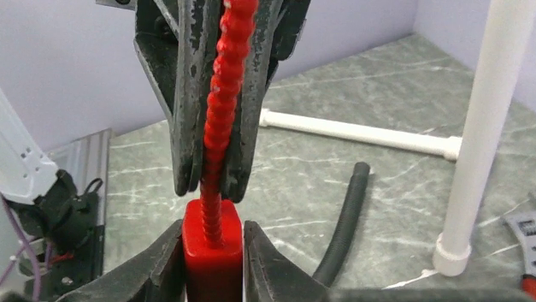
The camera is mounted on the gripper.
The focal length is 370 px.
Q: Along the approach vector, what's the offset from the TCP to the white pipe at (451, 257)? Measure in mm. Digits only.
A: 113
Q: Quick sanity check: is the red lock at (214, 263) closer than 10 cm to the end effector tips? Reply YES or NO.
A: YES
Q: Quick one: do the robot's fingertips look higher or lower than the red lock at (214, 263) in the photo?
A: higher
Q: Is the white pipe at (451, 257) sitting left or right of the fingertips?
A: right
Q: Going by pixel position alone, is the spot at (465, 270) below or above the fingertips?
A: below
